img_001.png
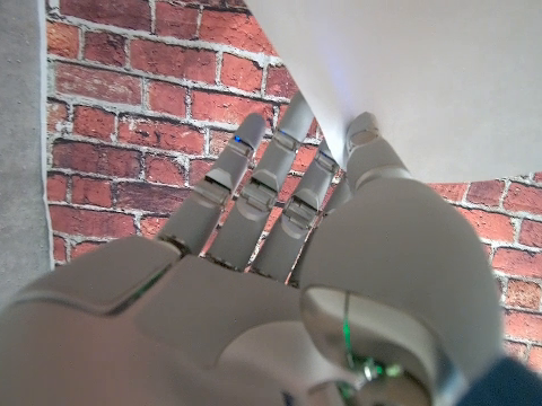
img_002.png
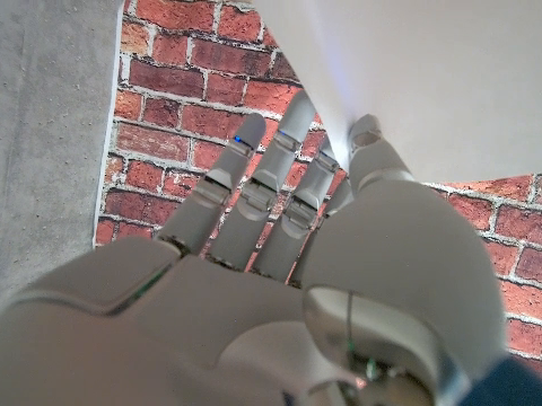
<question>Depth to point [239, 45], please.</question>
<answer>about 57.7 centimetres</answer>
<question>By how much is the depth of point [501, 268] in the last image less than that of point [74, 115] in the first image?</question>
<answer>12.6 centimetres</answer>
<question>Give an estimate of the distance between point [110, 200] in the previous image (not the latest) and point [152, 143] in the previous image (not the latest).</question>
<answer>about 15.4 centimetres</answer>
